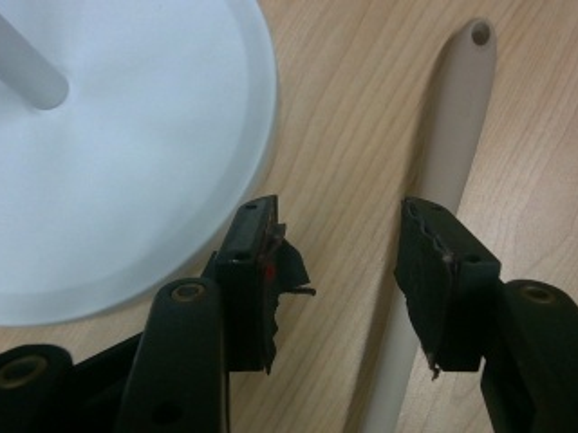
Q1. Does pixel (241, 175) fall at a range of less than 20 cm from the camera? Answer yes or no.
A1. Yes.

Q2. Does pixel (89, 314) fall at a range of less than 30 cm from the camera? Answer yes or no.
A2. Yes.

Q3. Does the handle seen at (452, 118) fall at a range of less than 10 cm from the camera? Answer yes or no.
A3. No.

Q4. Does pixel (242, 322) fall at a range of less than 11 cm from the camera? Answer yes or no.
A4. Yes.

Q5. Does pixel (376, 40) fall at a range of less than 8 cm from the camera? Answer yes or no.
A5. No.

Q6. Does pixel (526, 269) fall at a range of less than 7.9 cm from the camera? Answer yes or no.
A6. No.

